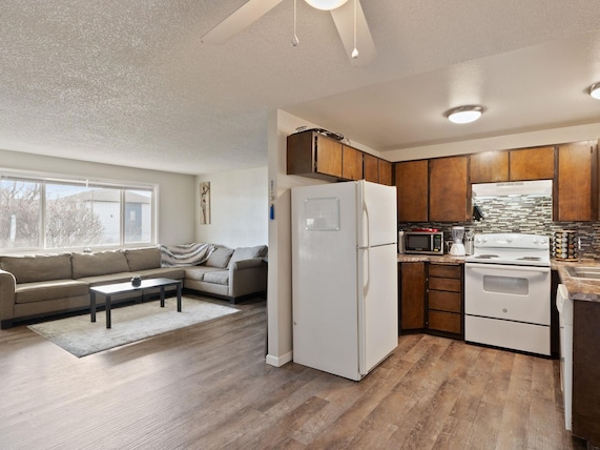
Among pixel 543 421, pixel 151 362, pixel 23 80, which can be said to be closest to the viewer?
pixel 543 421

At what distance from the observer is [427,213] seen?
412 centimetres

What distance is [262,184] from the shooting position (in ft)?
20.3

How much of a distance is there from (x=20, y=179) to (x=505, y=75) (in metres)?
6.17

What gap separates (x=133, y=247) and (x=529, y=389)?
20.5ft

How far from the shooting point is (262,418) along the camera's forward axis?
2155mm

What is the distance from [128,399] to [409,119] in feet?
11.1

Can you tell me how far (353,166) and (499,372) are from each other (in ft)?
7.53

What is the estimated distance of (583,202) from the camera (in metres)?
3.23

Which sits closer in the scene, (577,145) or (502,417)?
(502,417)

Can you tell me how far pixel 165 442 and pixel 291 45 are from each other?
7.78 feet

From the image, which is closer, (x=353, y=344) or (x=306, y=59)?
(x=306, y=59)

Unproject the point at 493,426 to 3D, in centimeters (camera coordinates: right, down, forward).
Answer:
(119, 124, 202)

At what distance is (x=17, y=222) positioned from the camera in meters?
5.06

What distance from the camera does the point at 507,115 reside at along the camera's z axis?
10.2ft

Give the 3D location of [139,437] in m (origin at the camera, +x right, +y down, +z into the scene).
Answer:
(-0.93, 1.24, 2.00)

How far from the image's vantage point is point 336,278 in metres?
2.76

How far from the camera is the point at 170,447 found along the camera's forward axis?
1906 mm

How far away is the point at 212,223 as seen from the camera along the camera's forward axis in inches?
279

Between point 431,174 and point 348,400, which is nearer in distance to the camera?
point 348,400

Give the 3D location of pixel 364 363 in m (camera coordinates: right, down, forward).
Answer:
(0.51, 1.09, 2.63)

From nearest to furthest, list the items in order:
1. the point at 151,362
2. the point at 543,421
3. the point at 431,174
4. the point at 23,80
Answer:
the point at 543,421, the point at 23,80, the point at 151,362, the point at 431,174

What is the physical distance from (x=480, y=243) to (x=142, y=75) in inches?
146
